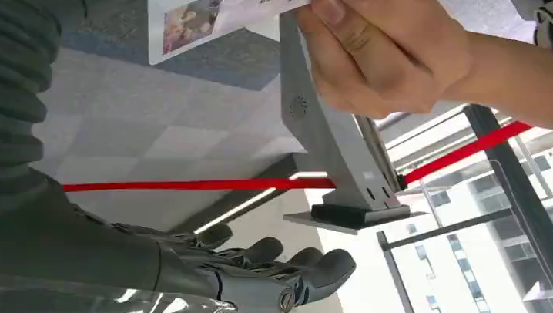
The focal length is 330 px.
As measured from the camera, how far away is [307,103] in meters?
1.316

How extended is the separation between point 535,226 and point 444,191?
1.058m

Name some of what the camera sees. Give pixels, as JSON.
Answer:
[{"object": "white printed card", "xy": [228, 8]}]

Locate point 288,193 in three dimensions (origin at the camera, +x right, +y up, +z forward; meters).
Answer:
(0.128, -0.414, 3.679)

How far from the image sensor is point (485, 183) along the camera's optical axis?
3.495m

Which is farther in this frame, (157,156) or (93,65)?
(157,156)

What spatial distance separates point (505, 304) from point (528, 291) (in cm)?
23.5

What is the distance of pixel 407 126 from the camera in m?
3.556

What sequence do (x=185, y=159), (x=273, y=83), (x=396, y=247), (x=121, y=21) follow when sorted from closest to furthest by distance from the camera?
(x=121, y=21)
(x=273, y=83)
(x=185, y=159)
(x=396, y=247)

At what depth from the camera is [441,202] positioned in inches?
148.33

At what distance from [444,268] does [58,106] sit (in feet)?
12.448

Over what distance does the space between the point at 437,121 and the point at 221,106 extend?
2.439m

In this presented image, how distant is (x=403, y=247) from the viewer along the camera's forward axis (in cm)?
392.6

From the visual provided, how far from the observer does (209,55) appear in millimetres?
1750

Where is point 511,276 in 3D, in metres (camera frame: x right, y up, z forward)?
(2.240, -1.143, 3.161)

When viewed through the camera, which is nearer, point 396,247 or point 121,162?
point 121,162

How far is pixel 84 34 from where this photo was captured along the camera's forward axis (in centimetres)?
138.6

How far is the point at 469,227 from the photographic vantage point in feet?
11.418
